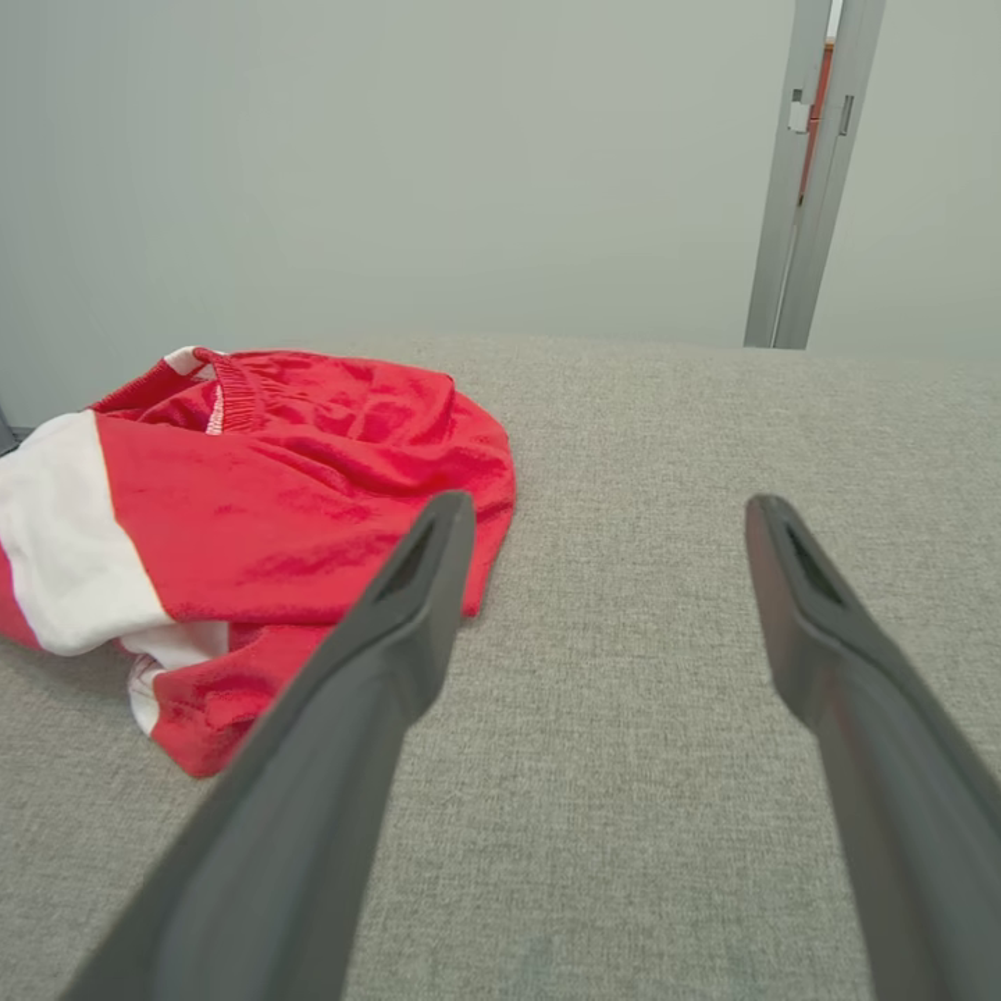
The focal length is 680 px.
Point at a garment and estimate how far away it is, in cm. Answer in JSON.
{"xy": [182, 530], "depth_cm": 21.3}
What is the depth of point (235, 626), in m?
0.199
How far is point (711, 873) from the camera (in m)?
0.176
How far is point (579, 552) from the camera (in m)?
0.269
